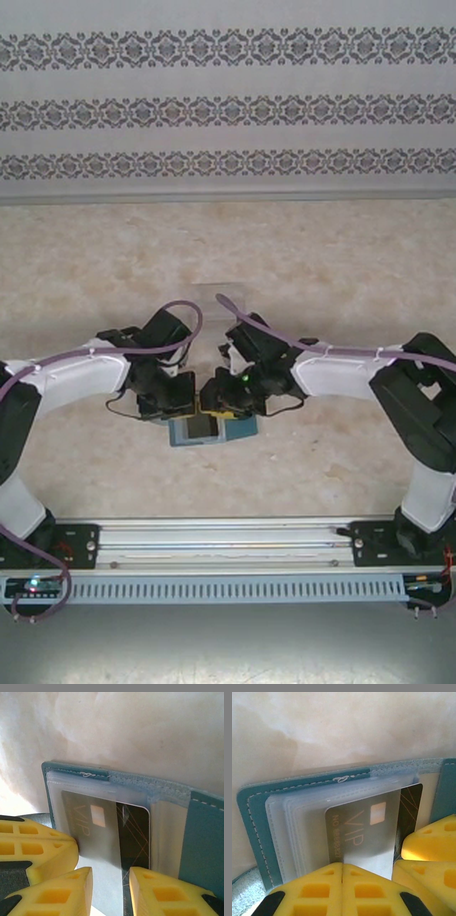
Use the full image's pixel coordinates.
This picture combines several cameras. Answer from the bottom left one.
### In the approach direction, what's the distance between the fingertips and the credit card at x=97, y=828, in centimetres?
Approximately 1.6 centimetres.

